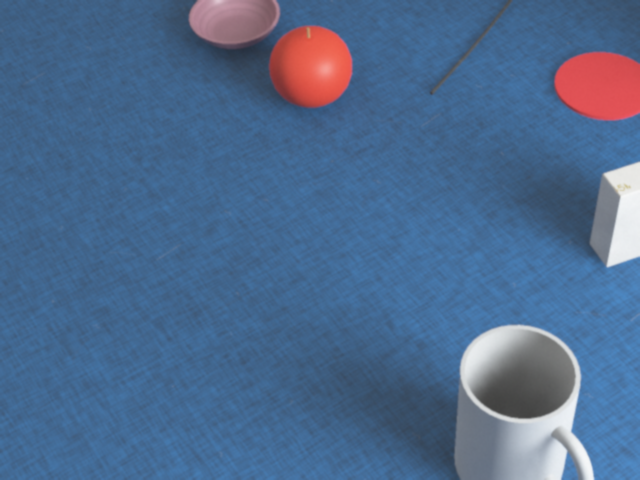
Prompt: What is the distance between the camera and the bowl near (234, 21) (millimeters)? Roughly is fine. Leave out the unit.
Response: 1225

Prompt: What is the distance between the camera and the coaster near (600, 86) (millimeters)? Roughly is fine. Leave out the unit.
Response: 1133

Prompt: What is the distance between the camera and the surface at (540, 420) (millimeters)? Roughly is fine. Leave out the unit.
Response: 770

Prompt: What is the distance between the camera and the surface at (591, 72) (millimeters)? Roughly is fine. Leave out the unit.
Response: 1147

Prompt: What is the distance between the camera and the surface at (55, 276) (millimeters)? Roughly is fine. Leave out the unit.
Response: 1016

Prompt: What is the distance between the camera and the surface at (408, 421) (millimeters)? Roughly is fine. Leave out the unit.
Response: 904

